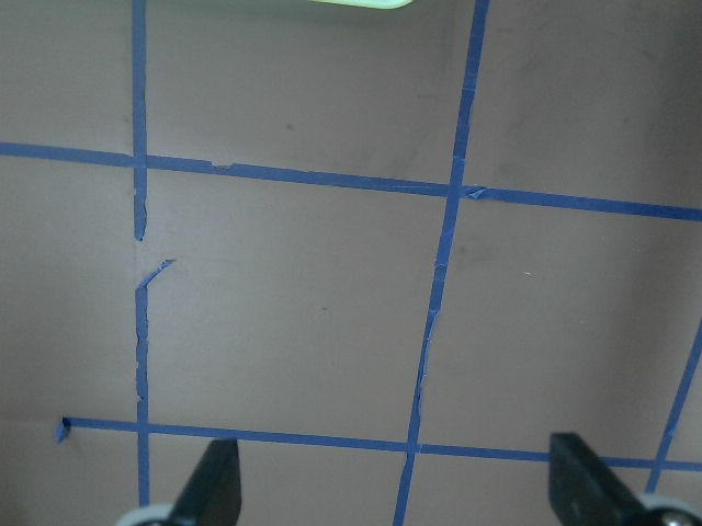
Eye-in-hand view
Query: Are the camera and the spot at 606,488 separated by more than 0.3 m? (Y/N)
Result: N.
Query: Seen from the camera, which is farther off, the spot at 142,217 or the spot at 520,429?
Result: spot at 520,429
Query: is the spot at 425,272 further away than 1 m from cam
(Y/N)
Result: N.
